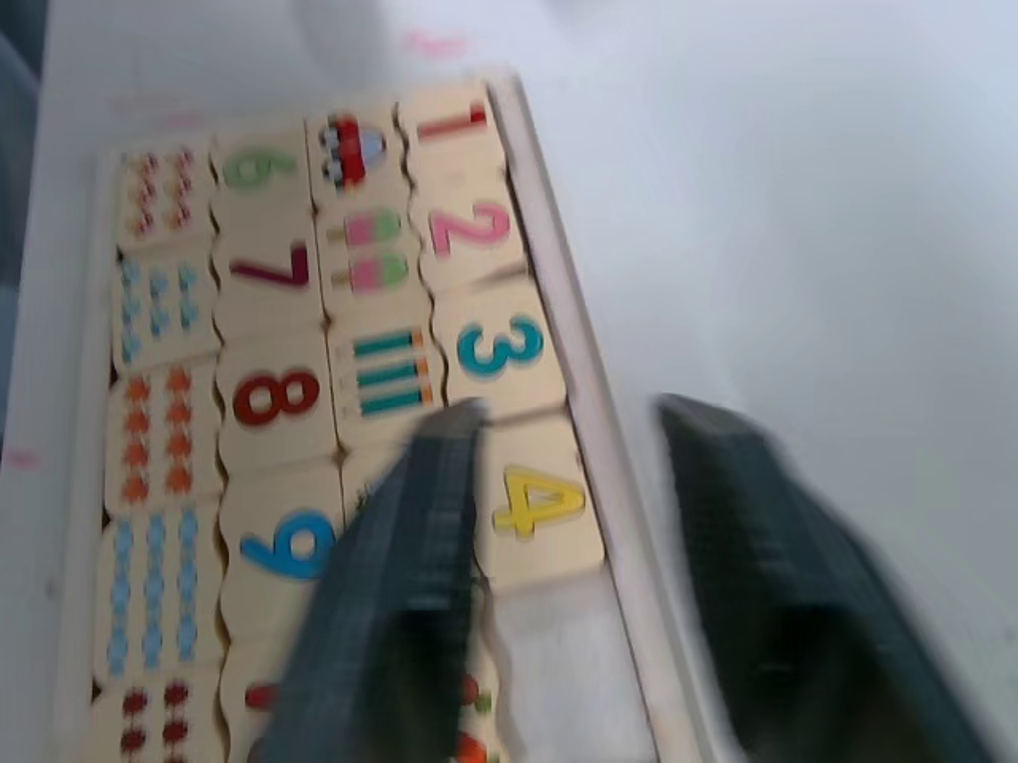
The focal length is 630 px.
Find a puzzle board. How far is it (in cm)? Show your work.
Pixel: (323, 277)
Opposite edges: (100, 470), (598, 372)
Apparent size = √((598 - 100)² + (470 - 372)²) = 508 px
Physical size ≈ 12.3 cm
Distance from the camera = focal length · physical size / apparent size = 630 · 12.3 / 508 = 15.3 cm
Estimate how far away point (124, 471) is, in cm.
14.7
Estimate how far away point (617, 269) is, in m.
0.164
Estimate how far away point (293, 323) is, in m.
0.160
